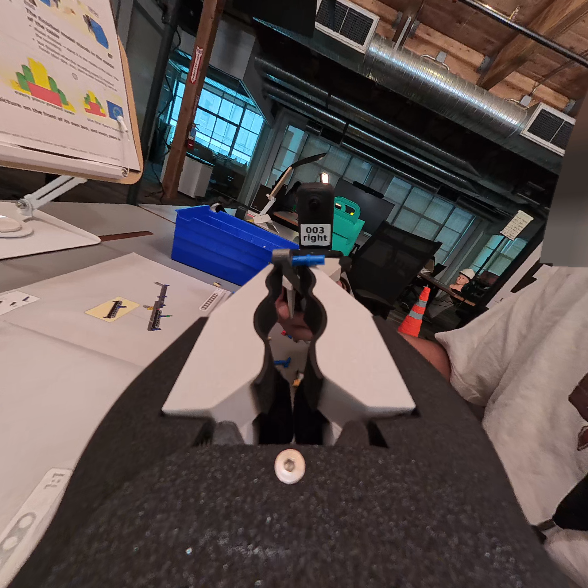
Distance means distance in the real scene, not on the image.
Prompt: Measure the point at (x=215, y=287) to the point at (x=381, y=582), straight line.
Response: About 473 millimeters.

Prompt: Measure the point at (x=297, y=81) to the point at (x=412, y=284), straight line.
Response: About 4561 millimeters.

Prompt: Measure the point at (x=346, y=35) to the point at (x=74, y=239), straight line.
Response: About 3723 millimeters.

Prompt: Say the depth of the point at (x=297, y=81).
Response: About 4825 millimeters.

Prompt: I want to know how far the point at (x=381, y=582) is from the camera.
Response: About 37 millimeters.

